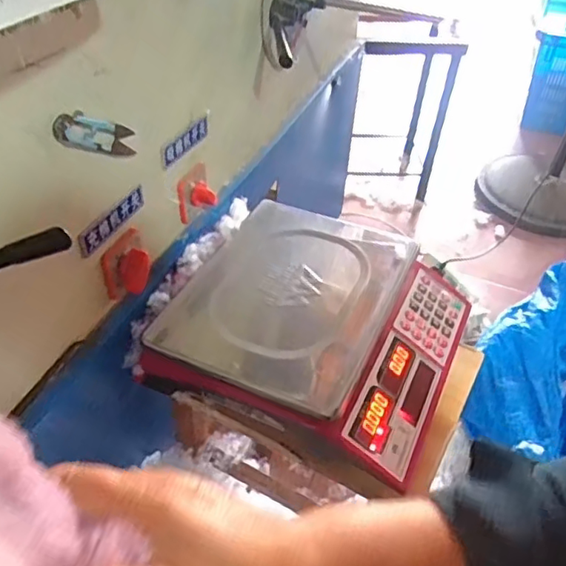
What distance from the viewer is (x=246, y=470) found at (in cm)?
78.0

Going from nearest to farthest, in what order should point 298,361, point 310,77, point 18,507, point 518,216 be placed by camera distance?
point 18,507, point 298,361, point 310,77, point 518,216

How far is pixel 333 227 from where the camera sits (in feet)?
2.526

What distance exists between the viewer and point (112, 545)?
0.224 meters

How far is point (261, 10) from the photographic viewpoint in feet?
2.481

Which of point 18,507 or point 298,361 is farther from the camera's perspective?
point 298,361

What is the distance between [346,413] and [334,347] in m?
0.080

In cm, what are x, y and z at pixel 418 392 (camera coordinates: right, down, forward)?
(15.2, 12.2, 64.7)

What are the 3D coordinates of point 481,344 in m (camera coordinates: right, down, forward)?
(0.413, 0.127, 1.205)

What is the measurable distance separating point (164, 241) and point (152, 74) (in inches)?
8.04

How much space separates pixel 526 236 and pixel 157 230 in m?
1.270

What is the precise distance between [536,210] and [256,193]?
32.67 inches

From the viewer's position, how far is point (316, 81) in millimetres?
1063

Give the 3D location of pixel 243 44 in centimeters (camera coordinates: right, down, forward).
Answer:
(-5.1, -31.0, 75.3)

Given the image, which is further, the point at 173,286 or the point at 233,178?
the point at 233,178

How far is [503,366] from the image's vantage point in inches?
43.84

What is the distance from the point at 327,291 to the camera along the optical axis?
0.663 m

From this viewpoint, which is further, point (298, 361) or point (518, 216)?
point (518, 216)

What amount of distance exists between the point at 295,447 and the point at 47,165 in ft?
1.235

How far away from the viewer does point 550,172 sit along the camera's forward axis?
1.835 meters

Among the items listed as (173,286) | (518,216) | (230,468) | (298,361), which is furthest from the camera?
(518,216)

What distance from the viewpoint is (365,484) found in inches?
23.57

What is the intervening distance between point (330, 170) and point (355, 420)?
1.080 m
